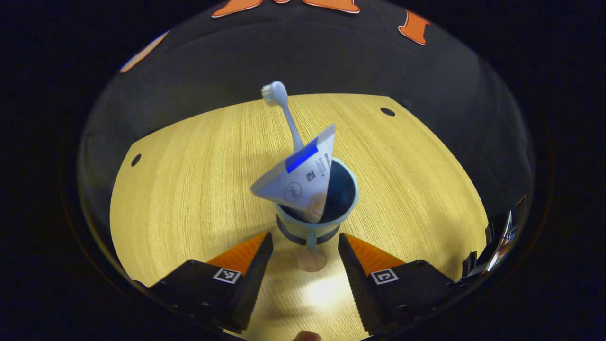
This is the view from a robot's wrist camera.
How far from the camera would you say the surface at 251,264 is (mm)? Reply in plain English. Around 79 millimeters.
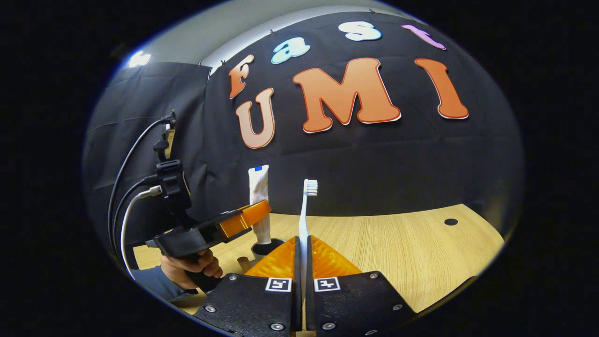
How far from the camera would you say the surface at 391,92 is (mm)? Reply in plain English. Around 331 millimeters.
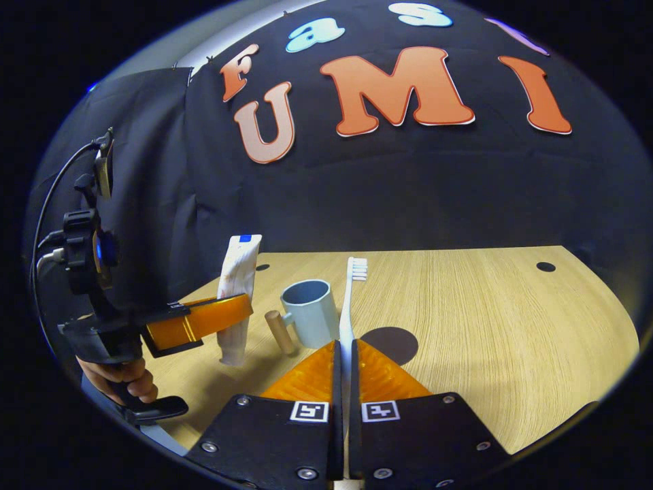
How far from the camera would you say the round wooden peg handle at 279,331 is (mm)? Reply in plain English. Around 228 millimeters.
